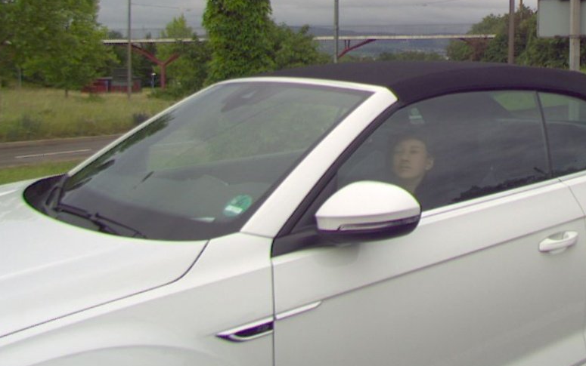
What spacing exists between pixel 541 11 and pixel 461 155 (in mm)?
10968

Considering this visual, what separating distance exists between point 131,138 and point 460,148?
171cm

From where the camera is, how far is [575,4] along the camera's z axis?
42.2 feet

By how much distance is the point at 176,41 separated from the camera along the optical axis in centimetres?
1520

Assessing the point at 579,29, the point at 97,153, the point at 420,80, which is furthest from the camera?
the point at 579,29

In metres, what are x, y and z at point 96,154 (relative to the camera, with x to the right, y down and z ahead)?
(-0.77, -0.12, 3.25)

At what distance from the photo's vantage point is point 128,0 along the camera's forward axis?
78.4 metres

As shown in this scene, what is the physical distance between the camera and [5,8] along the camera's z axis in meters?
29.5

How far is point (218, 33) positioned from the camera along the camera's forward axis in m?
14.5

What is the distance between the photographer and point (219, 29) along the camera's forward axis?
47.5 feet

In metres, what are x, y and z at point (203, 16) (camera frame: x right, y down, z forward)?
(-1.69, -3.09, 14.73)

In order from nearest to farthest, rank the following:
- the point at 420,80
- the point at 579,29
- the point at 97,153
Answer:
the point at 420,80 → the point at 97,153 → the point at 579,29

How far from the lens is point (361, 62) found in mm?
2875

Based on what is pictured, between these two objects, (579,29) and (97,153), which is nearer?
(97,153)

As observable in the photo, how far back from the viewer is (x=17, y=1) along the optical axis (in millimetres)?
29808

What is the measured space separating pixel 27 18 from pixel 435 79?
32341 mm

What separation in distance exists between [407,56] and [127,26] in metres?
79.0

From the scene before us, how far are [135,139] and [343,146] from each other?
1.01m

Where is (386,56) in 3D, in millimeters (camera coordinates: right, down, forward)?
(380, -500, 3057)

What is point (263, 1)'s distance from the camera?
47.3ft

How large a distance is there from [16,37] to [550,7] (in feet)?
75.8

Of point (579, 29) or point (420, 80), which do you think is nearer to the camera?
point (420, 80)
